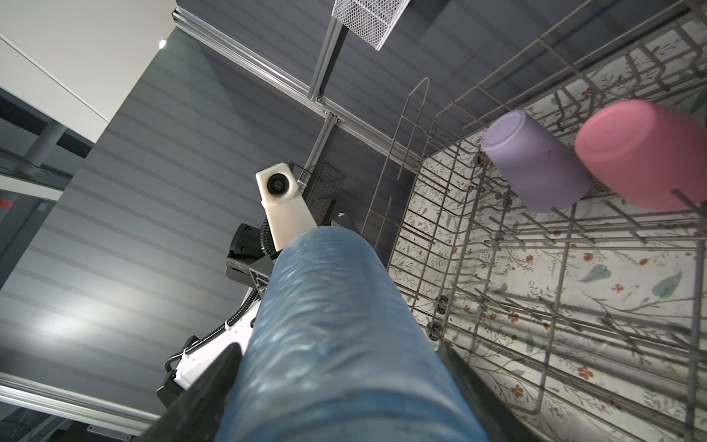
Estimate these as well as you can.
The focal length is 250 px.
### The spot at pixel (187,154) is how far from the camera (centimeters)? Roughly is fine. Spell it out.
Seventy-six centimetres.

### At what distance from the camera does the spot at pixel (481,296) appear (centimeters)? Roughly is fine. Spell it out.
Forty-two centimetres.

### How far from the camera would you say the spot at pixel (194,100) is (centimeters)? Roughly is fine. Spell it out.
Seventy-eight centimetres.

### Could you estimate how far the spot at pixel (526,85) is from the camera (centimeters)? Roughly is fine. Spell it out.
Fifty-six centimetres.

